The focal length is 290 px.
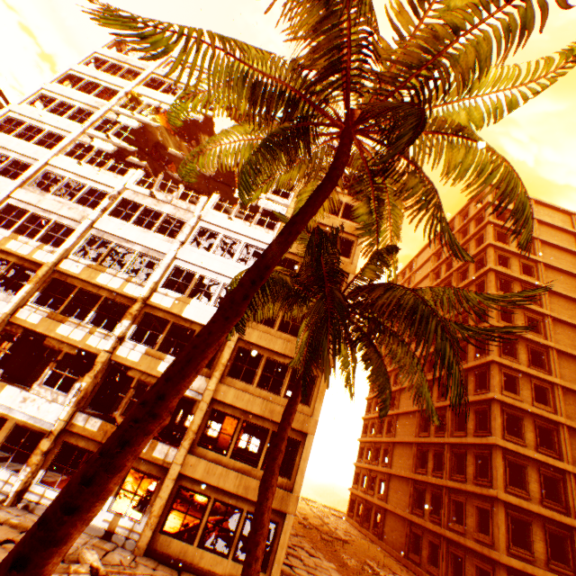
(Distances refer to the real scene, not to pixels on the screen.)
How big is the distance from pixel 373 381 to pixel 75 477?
4289 mm

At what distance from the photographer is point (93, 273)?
1483 cm

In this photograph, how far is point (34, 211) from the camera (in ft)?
52.8

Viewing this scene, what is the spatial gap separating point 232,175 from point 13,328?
50.6ft

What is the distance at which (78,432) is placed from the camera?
1166 centimetres

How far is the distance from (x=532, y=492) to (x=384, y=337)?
22.9m

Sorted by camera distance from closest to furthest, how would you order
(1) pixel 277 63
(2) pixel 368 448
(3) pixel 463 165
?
(1) pixel 277 63 < (3) pixel 463 165 < (2) pixel 368 448

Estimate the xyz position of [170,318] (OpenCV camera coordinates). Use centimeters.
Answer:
(-591, 152, 1449)

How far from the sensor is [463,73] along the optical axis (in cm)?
393

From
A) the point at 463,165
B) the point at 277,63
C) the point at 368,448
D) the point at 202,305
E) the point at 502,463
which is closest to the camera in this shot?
the point at 277,63

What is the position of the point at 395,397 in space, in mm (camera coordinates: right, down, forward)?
(13339, 13562, 35719)

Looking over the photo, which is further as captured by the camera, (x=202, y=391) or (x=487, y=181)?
(x=202, y=391)

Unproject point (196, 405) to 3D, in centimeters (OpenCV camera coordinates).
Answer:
(-409, 525, 1288)

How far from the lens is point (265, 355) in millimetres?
14367

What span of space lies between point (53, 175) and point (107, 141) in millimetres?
4184

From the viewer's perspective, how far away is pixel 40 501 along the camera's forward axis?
10633 mm

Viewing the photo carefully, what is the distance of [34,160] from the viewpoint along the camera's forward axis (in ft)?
58.0

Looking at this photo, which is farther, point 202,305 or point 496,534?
point 496,534

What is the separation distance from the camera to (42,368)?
16.4m

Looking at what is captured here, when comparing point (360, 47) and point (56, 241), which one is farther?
point (56, 241)

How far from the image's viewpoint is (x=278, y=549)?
35.9 ft

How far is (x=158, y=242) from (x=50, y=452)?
10.5 metres

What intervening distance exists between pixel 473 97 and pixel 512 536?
1188 inches
